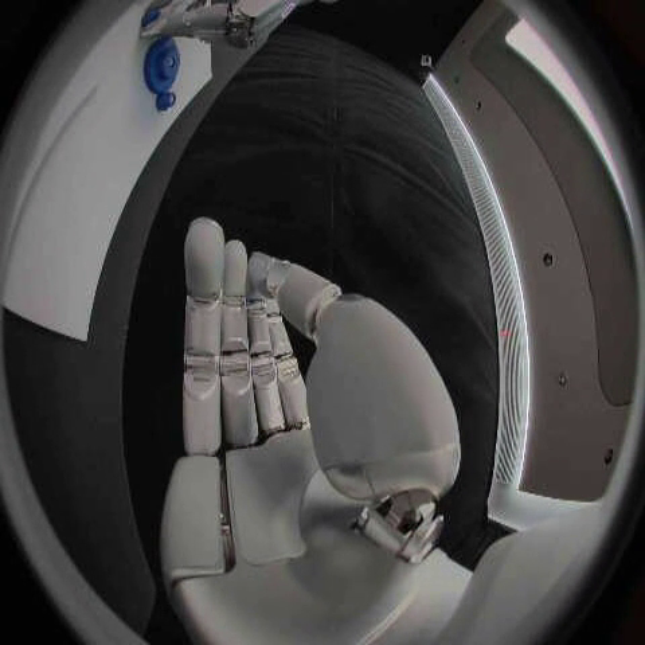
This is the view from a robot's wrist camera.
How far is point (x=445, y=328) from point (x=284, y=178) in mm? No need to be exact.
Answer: 909 mm
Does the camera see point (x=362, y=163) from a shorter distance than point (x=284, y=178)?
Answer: No
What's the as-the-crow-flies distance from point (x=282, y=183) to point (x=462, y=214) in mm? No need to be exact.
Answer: 1321 mm
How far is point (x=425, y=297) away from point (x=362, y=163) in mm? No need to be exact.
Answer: 624 mm
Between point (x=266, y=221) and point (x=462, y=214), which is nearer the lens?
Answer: Point (x=266, y=221)
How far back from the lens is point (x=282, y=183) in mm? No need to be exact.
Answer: 619 mm
